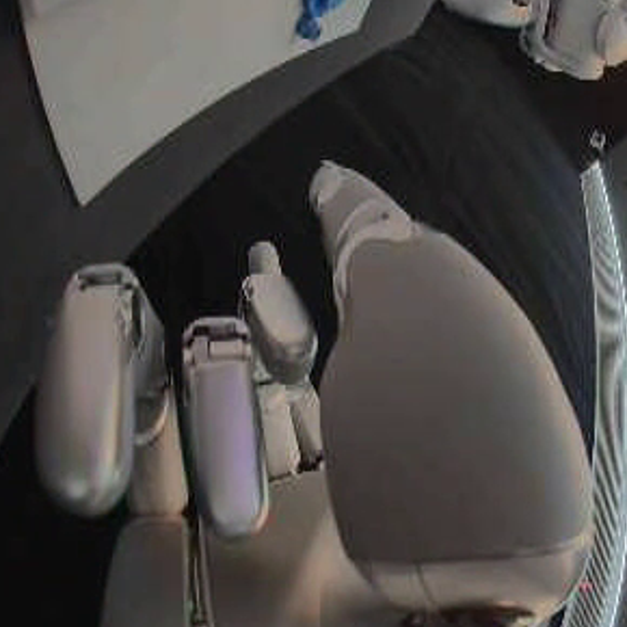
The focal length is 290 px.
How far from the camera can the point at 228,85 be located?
217mm

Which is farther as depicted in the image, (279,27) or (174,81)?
(279,27)

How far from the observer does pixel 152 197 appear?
235 mm

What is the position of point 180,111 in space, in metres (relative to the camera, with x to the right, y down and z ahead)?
(-0.105, -0.122, 0.191)

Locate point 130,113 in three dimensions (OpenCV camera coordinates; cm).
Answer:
(-11.9, -9.9, 14.9)

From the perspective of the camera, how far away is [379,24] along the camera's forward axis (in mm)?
388

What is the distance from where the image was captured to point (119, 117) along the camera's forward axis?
5.65 inches

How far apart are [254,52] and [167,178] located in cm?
11.8

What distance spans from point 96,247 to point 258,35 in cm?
19.2

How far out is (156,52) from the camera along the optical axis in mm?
133

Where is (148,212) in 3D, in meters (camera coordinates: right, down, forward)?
(-0.156, -0.073, 0.243)

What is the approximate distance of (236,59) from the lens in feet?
0.66

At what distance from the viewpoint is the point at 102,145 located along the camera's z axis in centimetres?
14.5

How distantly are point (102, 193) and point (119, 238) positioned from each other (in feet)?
0.19

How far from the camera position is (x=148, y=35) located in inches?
4.64

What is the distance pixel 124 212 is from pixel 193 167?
83mm

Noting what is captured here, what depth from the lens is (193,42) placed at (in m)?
0.15

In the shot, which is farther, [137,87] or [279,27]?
[279,27]

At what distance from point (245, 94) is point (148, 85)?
133 mm

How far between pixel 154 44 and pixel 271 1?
0.344 feet
